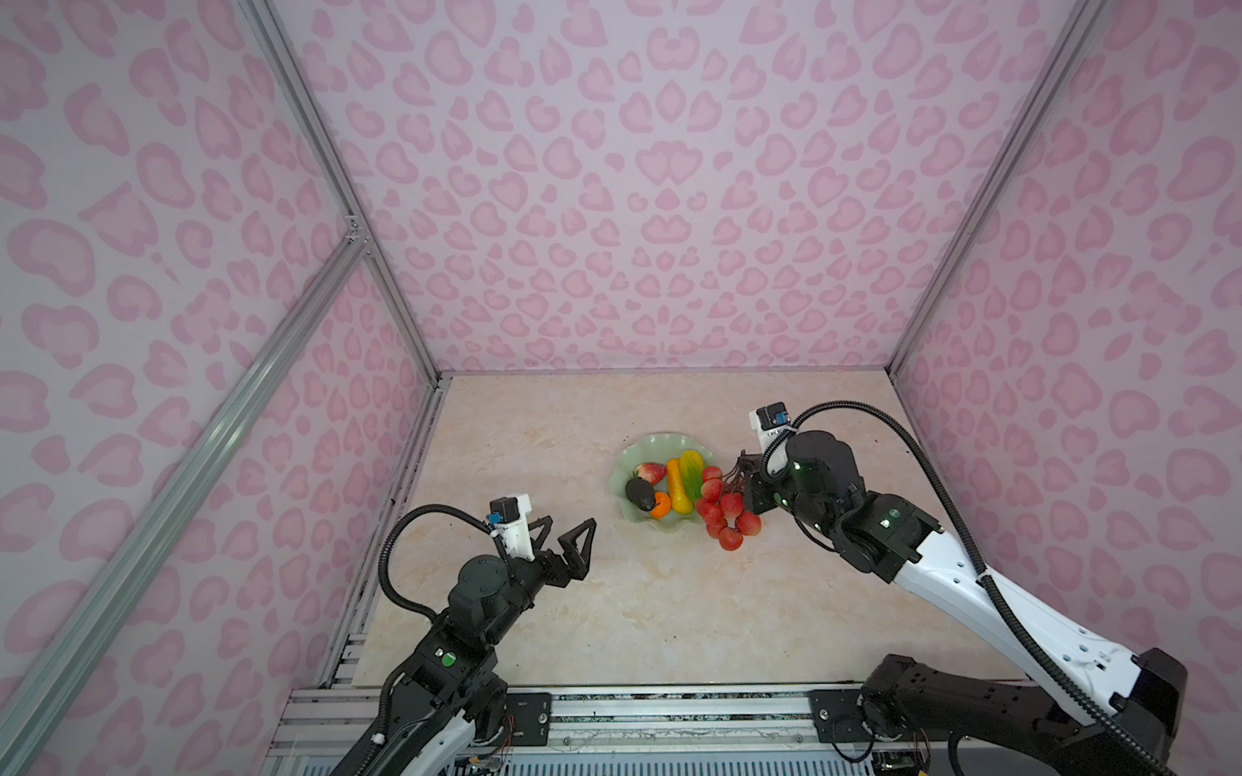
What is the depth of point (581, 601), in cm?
87.1
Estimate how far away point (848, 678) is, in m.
0.79
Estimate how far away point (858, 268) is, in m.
1.06
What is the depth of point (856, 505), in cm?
53.9
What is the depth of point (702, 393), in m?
1.20
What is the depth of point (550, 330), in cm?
117.2
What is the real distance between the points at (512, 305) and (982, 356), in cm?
100.3
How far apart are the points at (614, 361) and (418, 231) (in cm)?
52.4
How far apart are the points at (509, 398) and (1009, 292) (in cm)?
107.0
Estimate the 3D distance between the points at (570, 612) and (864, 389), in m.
0.88
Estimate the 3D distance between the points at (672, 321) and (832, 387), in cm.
43.5
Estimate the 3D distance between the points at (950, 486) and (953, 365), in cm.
26.9
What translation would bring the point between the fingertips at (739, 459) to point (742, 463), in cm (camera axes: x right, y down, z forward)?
0.1, 0.5, -1.4
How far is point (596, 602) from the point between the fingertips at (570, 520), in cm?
20.7
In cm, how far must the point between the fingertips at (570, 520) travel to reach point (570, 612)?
20.8
